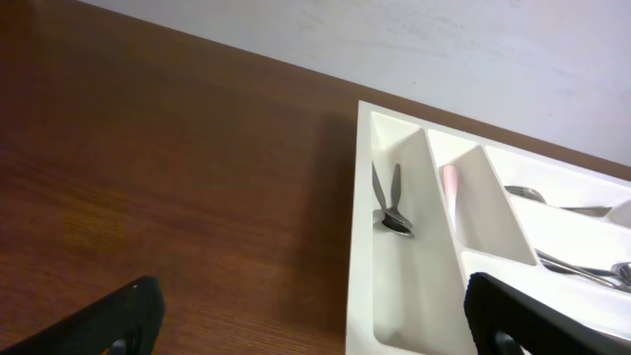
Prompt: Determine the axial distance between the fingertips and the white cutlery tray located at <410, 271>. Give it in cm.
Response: In the pointing direction, the distance still to close between the jaws and the white cutlery tray located at <410, 271> is 16.1 centimetres.

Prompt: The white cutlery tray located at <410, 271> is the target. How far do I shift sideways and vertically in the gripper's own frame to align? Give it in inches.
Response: To line the gripper up with the white cutlery tray located at <410, 271> in its own frame, it should move 3.5 inches to the right and 5.5 inches down.

